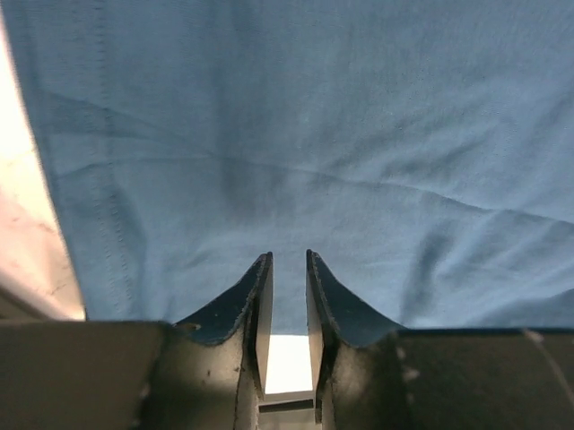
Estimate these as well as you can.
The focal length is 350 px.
Question: How far back from the lens is the spot at x=302, y=155 (cm)? Return JSON.
Answer: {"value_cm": 14.5}

Question: From where this photo was taken, how far away is the spot at x=83, y=132 (cm)? Return JSON.
Answer: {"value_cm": 12.7}

Question: which one closer to camera, the spot at x=27, y=223 or the spot at x=74, y=62? Return JSON.
Answer: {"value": "spot at x=74, y=62"}

Question: The spot at x=21, y=276 — depth (cm)? Return JSON.
Answer: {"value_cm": 17.2}

